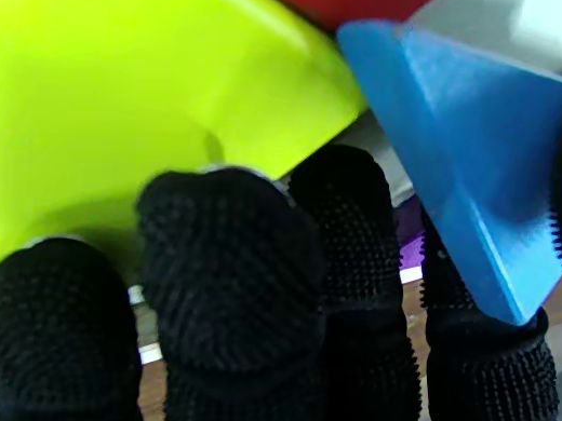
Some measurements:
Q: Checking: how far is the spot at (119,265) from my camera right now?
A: 88 mm
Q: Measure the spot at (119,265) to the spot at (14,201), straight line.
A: 21 mm
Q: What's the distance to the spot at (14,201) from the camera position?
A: 69 mm
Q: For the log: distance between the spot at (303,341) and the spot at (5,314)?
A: 40 mm
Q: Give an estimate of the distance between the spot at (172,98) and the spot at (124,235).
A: 27 mm
